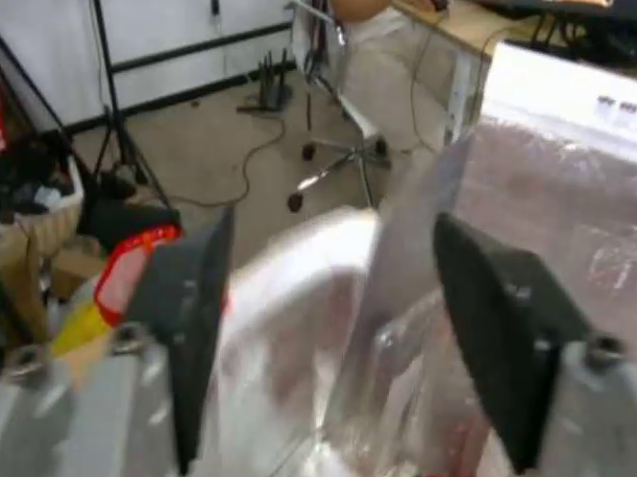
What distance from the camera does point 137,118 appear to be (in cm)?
280.9

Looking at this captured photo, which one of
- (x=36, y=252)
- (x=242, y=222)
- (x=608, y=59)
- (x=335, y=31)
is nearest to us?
(x=608, y=59)

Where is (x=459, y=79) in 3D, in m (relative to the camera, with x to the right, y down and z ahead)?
(0.422, -0.360, 1.427)

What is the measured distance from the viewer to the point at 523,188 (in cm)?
30.4

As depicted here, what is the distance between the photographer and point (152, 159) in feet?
8.286

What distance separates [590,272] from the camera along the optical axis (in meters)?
0.295

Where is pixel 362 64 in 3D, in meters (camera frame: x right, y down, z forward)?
(0.167, -0.502, 1.812)

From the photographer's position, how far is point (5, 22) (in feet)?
7.296

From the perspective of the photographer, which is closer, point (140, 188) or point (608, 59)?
point (608, 59)

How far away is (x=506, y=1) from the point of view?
120.8 cm

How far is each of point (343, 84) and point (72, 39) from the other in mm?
1554

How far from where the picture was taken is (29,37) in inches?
90.84

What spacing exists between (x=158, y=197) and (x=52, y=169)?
0.473 m

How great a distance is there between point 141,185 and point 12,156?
575 millimetres

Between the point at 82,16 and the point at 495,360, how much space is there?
9.161 ft

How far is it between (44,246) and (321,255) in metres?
1.864

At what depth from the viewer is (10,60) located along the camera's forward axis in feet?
7.203

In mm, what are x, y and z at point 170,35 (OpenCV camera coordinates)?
(-880, -906, 2731)

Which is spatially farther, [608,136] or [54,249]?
[54,249]

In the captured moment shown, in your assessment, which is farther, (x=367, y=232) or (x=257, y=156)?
(x=257, y=156)

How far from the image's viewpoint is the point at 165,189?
2.342m

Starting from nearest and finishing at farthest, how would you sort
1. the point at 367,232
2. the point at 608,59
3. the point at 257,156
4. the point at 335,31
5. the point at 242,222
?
the point at 367,232, the point at 608,59, the point at 335,31, the point at 242,222, the point at 257,156

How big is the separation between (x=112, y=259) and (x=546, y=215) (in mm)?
1352
